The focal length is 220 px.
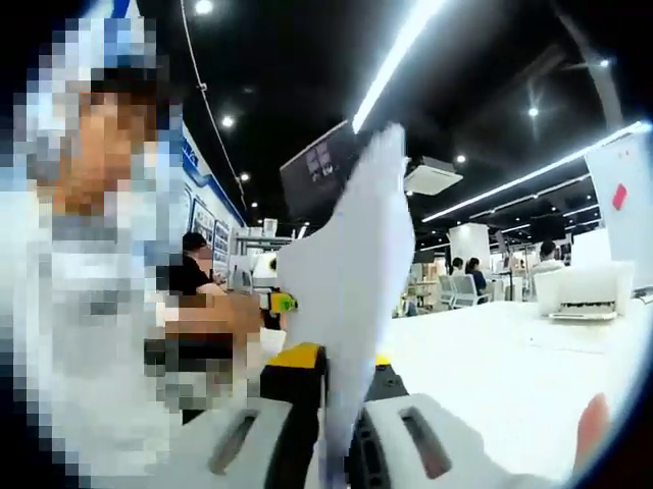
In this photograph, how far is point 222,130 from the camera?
245.7 centimetres

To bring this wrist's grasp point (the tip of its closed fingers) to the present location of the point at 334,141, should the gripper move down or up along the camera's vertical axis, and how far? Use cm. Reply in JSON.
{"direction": "up", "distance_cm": 54.7}

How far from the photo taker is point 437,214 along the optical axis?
4978 millimetres

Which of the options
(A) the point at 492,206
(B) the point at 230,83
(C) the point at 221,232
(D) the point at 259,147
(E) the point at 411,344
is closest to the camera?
(E) the point at 411,344

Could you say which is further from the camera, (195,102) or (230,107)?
(230,107)

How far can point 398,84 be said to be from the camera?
1737mm

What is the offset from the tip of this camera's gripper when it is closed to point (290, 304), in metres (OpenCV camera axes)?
(-0.059, 0.019, 0.142)

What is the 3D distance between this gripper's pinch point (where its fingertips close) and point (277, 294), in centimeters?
17.8

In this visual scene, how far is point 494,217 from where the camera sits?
4895 millimetres

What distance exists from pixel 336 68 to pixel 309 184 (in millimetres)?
1608

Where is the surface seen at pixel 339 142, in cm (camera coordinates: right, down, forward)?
(5.4, -47.6, 88.6)

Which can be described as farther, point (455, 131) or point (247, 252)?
point (247, 252)

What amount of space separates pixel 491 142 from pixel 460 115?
2.713 ft

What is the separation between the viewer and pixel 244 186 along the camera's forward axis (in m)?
4.205

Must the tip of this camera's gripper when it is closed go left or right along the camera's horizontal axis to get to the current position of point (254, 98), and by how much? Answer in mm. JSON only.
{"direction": "left", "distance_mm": 877}

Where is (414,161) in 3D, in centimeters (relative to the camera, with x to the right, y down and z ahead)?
(136.2, -134.2, 296.2)

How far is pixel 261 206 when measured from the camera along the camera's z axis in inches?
201.10

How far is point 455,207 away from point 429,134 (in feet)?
8.615

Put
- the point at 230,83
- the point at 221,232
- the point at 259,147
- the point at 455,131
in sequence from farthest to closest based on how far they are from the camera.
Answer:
the point at 221,232, the point at 259,147, the point at 455,131, the point at 230,83

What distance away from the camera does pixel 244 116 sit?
7.487 feet

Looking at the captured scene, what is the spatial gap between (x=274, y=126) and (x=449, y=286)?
370.2 centimetres

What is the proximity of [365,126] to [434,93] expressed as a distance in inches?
41.23

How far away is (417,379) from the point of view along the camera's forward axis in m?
0.267

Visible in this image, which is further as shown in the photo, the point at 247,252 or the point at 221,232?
the point at 247,252

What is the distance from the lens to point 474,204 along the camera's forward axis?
14.195ft

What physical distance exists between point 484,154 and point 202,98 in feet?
13.494

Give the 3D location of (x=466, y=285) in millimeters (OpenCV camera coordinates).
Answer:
(2025, 560, 2612)
